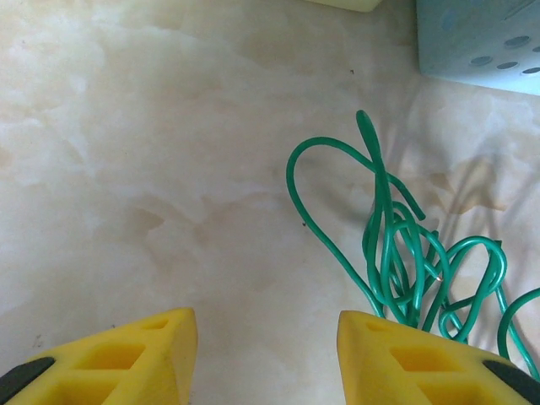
**Question:** Which has the larger distance to the camera, pixel x=516, y=292 or pixel x=139, y=163? Tell me briefly.
**Answer:** I think pixel x=516, y=292.

**Question:** What's the z-distance of pixel x=159, y=302 from the camera? Tell me briefly.
**Answer:** Maybe 12.1 cm.

**Question:** Say the depth of pixel x=454, y=218. Tell me briefly.
**Answer:** 15.7 cm, roughly.

**Question:** Distance to pixel x=535, y=310 exceeds distance to pixel x=96, y=191 by how much? Tell me briefly.
**Answer:** That's about 4.3 cm.

**Question:** How far is pixel x=139, y=163 from pixel x=454, y=218? Tell me briefly.
**Answer:** I get 14.3 cm.

**Question:** What's the camera depth reading for pixel x=245, y=213? Tell me briefly.
**Answer:** I'd say 13.2 cm.

**Question:** What is the true 3D distance from pixel x=96, y=191 to pixel x=159, y=302? Tell me briefly.
**Answer:** That's roughly 4.6 cm.

